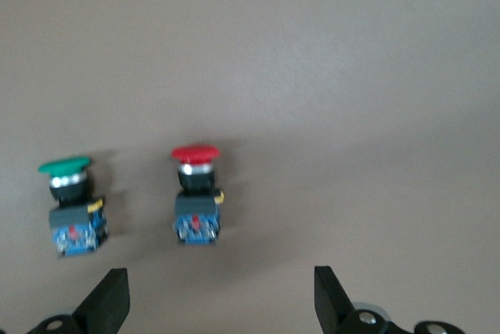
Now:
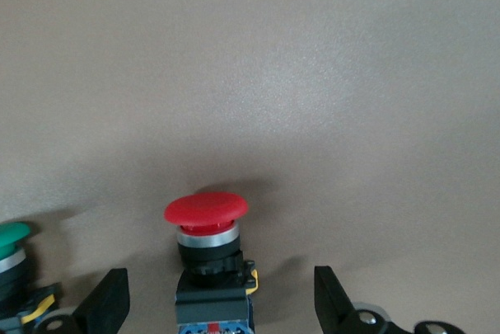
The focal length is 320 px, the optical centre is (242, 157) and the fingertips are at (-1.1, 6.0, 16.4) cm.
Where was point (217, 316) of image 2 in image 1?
[197, 212]
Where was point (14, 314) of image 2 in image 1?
[83, 204]
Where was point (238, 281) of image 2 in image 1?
[211, 193]
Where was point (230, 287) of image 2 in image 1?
[206, 197]
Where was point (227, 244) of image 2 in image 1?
[206, 173]
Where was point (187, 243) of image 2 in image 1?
[183, 171]
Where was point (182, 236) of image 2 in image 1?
[180, 167]
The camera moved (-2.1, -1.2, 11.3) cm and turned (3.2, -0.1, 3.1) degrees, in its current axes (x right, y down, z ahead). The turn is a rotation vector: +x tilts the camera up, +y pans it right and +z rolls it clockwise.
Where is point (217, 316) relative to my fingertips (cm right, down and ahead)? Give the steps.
In image 1: (197, 212)
Lens distortion: small
Corrected for the turn = (197, 212) rotated by (-3.2, 0.1, -3.1) degrees = (201, 233)
Shift in y = 233 - 316 = -83 px
Pixels from centre = 233 - 157 = 76 px
Depth = (focal length × move down - pixels from centre × move ahead) / shift = (320 × (-1.2) - 76 × 11.3) / (-83) = (-384 - 858.8) / (-83) = -1242.8 / (-83) = 15.0 cm
Right of the camera = (x - centre x) × depth / focal length = (217 - 242) × 15.0 / 320 = -1.2 cm
Down from the camera = (y - centre y) × depth / focal length = (316 - 157) × 15.0 / 320 = 7.5 cm
From the fingertips = (right, down, depth) - fingertips = (-1.2, 7.5, 15.0) - (-1.1, 6.0, 16.4) = (-0.1, 1.5, -1.4) cm
If I closed now, would that point be between the fingertips? maybe
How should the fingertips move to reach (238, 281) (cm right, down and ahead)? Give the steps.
In image 1: (211, 193)
Lens distortion: small
Corrected for the turn = (211, 193) rotated by (-3.2, 0.1, -3.1) degrees = (214, 213)
Shift in y = 213 - 281 = -68 px
Pixels from centre = 213 - 157 = 56 px
Depth = (focal length × move down - pixels from centre × move ahead) / shift = (320 × (-1.2) - 56 × 11.3) / (-68) = (-384 - 632.8) / (-68) = -1016.8 / (-68) = 15.0 cm
Right of the camera = (x - centre x) × depth / focal length = (238 - 242) × 15.0 / 320 = -0.2 cm
Down from the camera = (y - centre y) × depth / focal length = (281 - 157) × 15.0 / 320 = 5.8 cm
From the fingertips = (right, down, depth) - fingertips = (-0.2, 5.8, 15.0) - (-1.1, 6.0, 16.4) = (0.9, -0.2, -1.4) cm
If I closed now, would that point be between the fingertips? yes
